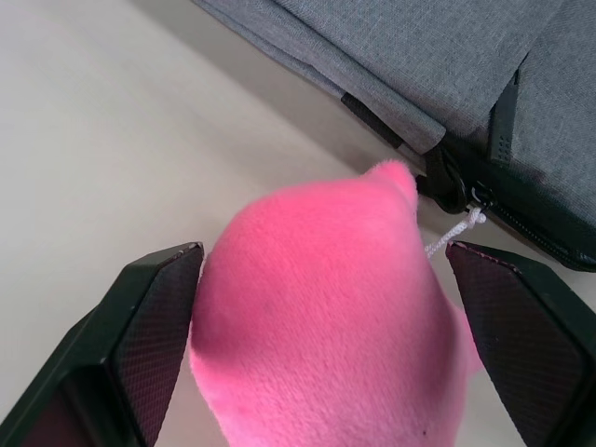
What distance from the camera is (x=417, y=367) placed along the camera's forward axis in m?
0.078

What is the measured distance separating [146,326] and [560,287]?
7.7cm

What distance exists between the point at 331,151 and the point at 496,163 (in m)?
0.065

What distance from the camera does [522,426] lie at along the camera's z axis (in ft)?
0.225

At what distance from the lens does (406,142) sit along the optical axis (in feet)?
0.479

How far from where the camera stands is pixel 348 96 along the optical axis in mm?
147

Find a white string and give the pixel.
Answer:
[453, 229]

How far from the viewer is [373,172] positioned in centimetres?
10.9

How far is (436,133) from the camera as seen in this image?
0.420ft

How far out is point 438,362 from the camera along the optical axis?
0.082 m

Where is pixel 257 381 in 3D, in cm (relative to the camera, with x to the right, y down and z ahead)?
(-0.9, 3.4, 7.8)

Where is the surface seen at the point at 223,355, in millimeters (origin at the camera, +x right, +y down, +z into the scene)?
(-17, 30, 83)

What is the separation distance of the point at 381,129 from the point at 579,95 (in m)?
0.069

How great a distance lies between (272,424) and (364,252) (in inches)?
1.65

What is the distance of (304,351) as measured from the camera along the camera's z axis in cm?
7.7

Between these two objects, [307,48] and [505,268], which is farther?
[307,48]

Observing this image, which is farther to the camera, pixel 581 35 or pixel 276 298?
pixel 581 35

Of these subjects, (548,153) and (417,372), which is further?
(548,153)
